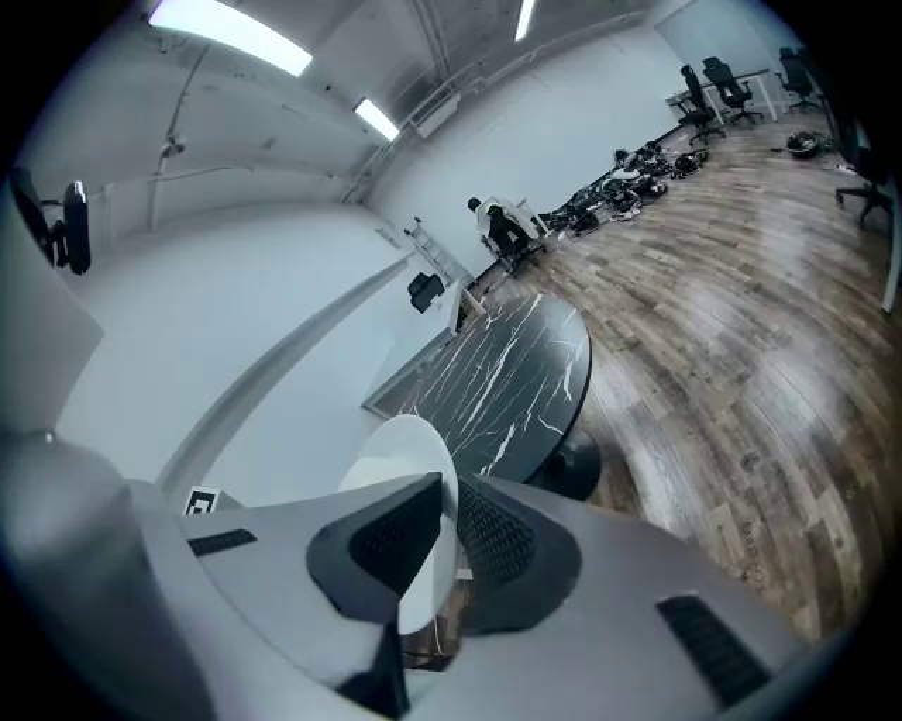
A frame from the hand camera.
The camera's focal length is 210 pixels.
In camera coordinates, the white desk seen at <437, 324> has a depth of 127.8 centimetres.
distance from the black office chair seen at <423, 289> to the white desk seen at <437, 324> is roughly 144.1 centimetres
